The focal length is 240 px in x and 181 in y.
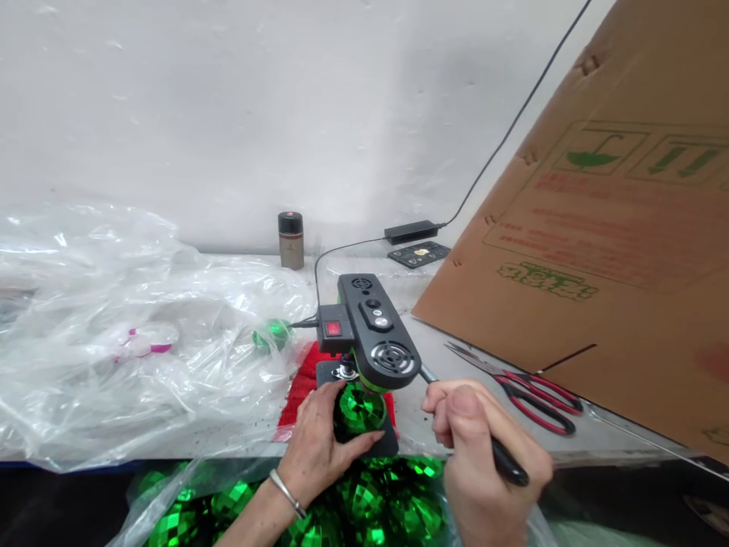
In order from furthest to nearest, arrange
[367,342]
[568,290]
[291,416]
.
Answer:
[568,290]
[291,416]
[367,342]

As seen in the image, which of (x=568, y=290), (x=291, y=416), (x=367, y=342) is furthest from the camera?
(x=568, y=290)

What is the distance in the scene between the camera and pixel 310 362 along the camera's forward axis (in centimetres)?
40.4

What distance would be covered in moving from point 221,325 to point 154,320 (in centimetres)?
12.6

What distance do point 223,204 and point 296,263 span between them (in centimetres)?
29.6

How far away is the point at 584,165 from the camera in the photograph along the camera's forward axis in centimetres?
29.1

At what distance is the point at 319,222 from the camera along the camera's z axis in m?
0.685

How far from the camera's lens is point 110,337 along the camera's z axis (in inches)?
11.93

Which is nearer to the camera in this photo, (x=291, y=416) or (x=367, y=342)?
(x=367, y=342)

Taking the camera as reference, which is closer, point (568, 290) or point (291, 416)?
point (291, 416)

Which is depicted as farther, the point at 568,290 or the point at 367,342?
the point at 568,290

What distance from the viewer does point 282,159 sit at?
0.563m

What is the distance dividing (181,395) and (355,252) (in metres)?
0.449

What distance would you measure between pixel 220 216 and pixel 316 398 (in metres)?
0.644

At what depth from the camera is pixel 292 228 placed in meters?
0.559

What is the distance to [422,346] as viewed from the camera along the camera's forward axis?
493 millimetres

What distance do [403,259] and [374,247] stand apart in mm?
94

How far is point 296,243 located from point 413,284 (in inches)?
12.60

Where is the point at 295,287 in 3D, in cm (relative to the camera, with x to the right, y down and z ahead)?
(-13.3, 3.4, 44.2)

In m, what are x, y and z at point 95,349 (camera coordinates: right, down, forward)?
(-0.382, 0.143, 0.281)

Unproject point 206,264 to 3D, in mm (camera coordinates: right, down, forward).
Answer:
(-401, -31, 547)

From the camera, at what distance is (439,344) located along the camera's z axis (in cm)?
50.4

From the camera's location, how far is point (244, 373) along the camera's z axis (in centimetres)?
36.7
